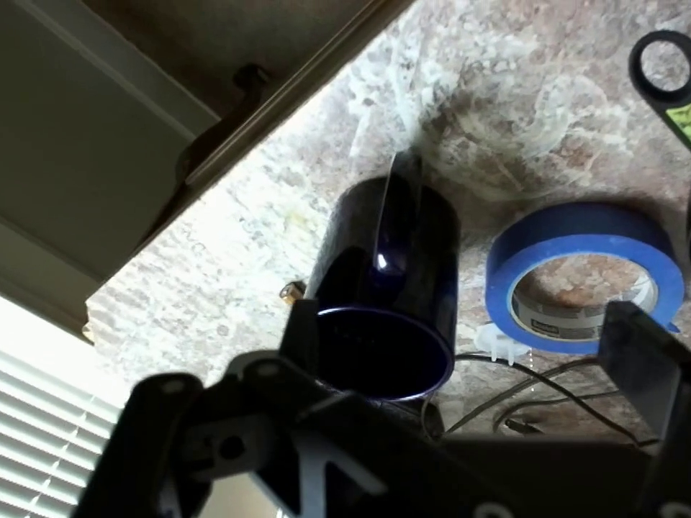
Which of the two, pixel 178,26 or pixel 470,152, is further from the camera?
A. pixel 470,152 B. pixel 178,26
B
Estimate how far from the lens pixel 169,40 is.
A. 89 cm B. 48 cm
A
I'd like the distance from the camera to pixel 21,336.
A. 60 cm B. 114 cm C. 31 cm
A
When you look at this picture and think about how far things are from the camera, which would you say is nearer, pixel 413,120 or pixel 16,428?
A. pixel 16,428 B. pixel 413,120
B
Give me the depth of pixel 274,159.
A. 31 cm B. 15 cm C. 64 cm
A
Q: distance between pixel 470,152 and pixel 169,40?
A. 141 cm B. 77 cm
B
